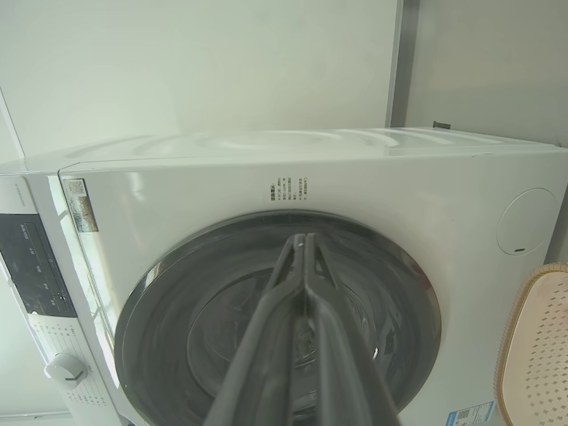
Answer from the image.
Along the viewing direction, how far away is the surface at (457, 105)? Use centimeters.
Answer:
about 69.9 centimetres
Pick the nearer of the surface at (342, 120) and the surface at (552, 307).
Answer:
the surface at (552, 307)
Let me know the depth of the surface at (154, 59). Use centimeters.
Answer:
about 86.1 centimetres
farther from camera: the surface at (474, 25) or the surface at (567, 132)?
Answer:
the surface at (474, 25)
Need depth of the surface at (1, 228) from the camera. Use centimeters.
Answer:
about 42.2 centimetres
I need the actual distance from the surface at (552, 307) to the surface at (457, 105), not the on-screen one. Use centimeters.
Answer:
about 53.5 centimetres
